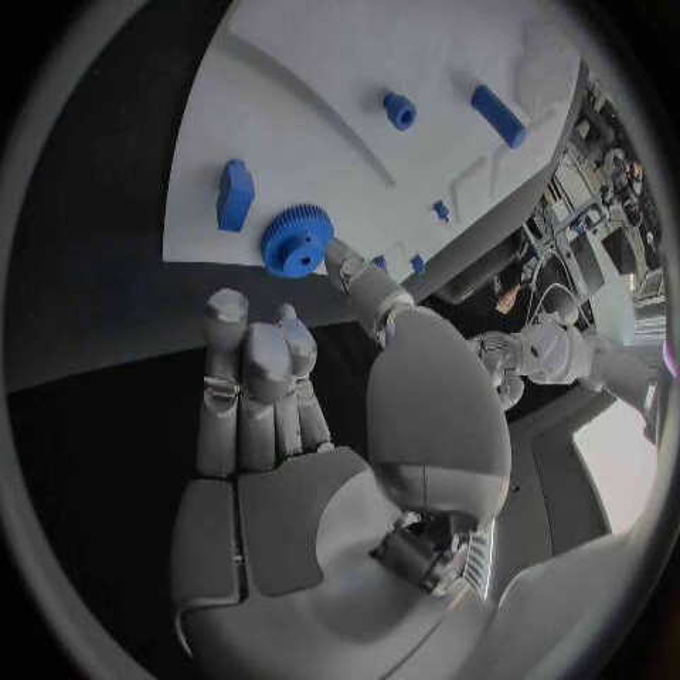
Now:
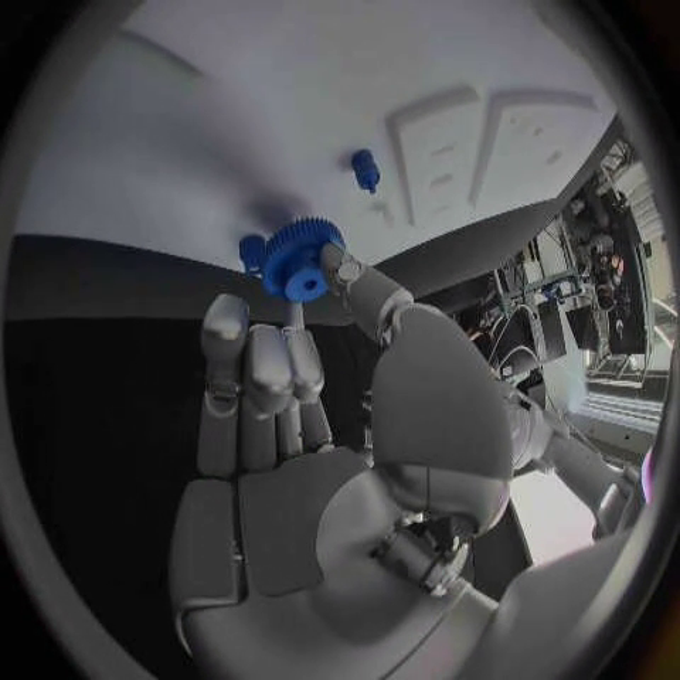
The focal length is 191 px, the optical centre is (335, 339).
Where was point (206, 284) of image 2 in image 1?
[332, 295]
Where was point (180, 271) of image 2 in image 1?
[323, 287]
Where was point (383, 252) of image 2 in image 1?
[440, 245]
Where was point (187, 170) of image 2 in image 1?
[363, 226]
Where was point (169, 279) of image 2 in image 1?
[312, 296]
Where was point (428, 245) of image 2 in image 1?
[466, 230]
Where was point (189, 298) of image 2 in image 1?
[314, 309]
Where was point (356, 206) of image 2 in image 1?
[430, 225]
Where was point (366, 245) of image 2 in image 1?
[431, 245]
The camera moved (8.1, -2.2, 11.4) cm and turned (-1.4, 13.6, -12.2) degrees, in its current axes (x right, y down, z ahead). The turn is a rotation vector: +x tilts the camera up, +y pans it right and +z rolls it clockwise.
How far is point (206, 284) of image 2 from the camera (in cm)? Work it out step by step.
Same point in image 1: (332, 295)
Lens distortion: too large to triangulate
Depth: about 18.1 cm
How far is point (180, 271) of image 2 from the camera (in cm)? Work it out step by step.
Same point in image 1: (323, 287)
Lens distortion: too large to triangulate
Depth: about 14.1 cm
